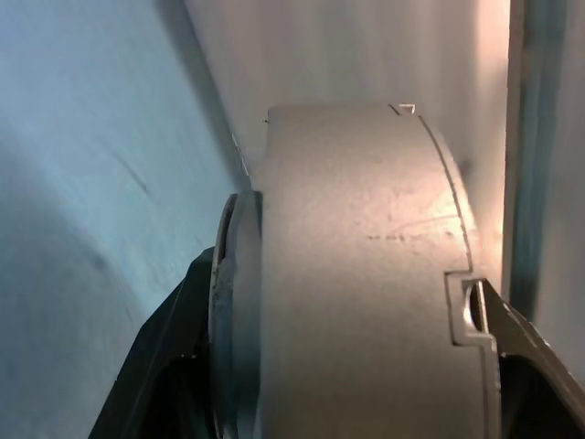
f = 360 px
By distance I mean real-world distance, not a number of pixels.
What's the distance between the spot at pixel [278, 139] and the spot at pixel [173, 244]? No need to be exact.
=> 21 centimeters
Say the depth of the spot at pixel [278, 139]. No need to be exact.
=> 7 centimeters
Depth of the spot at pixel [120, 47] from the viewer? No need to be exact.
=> 28 centimeters
